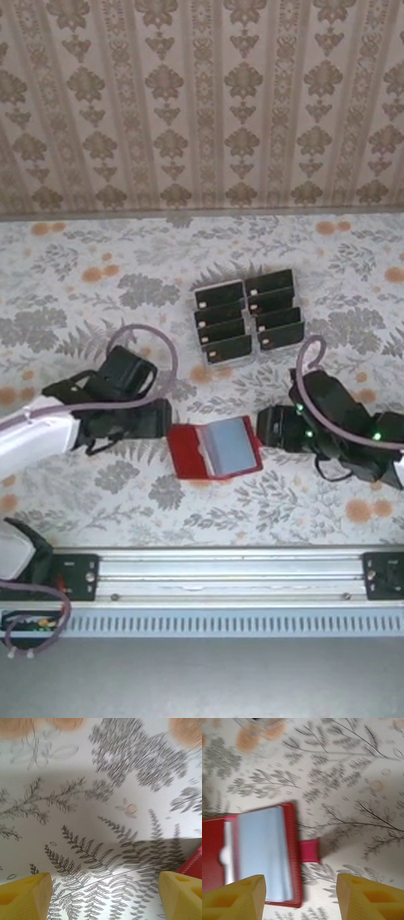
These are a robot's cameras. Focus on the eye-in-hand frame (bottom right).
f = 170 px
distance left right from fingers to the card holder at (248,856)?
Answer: left by 2.4 inches
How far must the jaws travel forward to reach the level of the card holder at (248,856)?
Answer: approximately 3.4 inches
